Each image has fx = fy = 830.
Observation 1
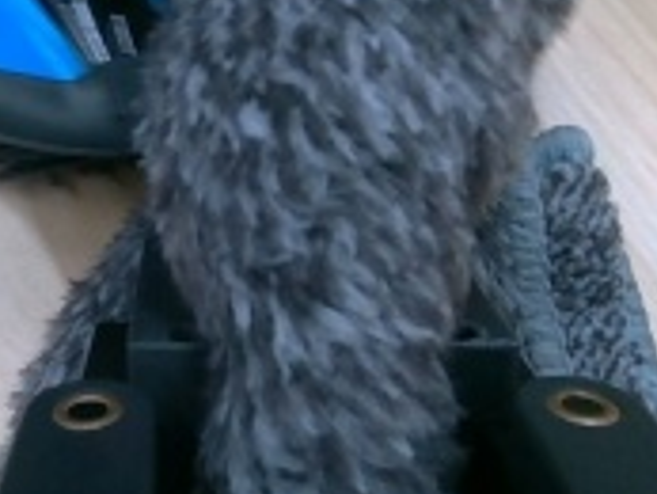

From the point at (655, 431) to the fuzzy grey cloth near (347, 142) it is 3.4 centimeters.
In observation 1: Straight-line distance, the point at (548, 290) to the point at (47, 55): 6.5 centimeters.
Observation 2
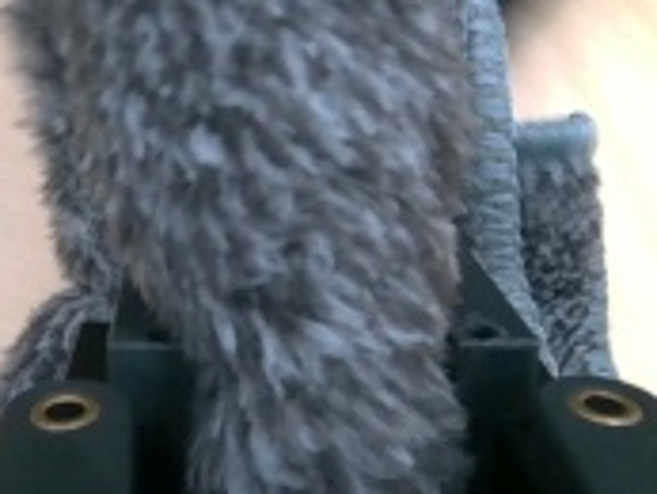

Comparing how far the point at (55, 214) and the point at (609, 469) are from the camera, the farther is the point at (55, 214).
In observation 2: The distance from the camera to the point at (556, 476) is 6.7 centimeters.
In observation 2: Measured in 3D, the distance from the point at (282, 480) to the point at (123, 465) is 1.3 centimeters.
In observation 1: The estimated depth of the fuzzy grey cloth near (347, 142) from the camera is 7.2 centimeters.
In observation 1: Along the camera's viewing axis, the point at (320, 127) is 7.2 centimeters out.
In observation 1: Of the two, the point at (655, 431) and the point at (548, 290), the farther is the point at (548, 290).
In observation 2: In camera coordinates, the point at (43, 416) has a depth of 6.7 centimeters.
